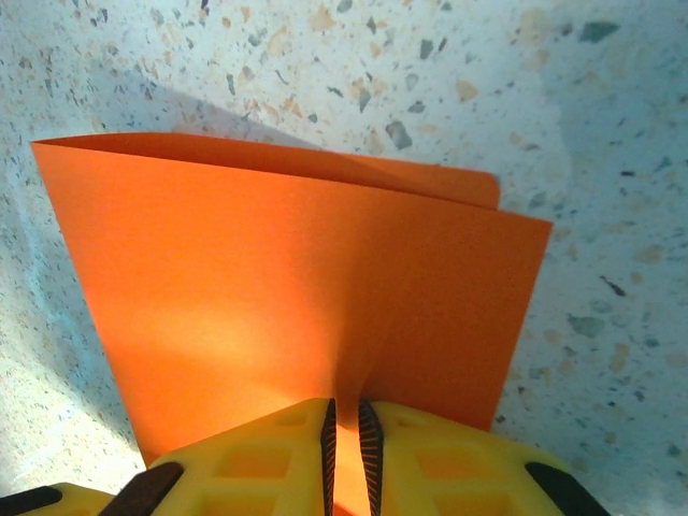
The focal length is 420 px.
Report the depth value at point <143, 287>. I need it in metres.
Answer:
roughly 0.104 metres
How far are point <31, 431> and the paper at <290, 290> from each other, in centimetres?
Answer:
roughly 24.4 centimetres
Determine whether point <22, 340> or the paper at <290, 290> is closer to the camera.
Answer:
the paper at <290, 290>
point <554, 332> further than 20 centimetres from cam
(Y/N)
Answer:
N
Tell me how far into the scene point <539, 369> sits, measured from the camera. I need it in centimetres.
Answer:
roughly 6.8 centimetres
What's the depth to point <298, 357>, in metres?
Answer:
roughly 0.092 metres
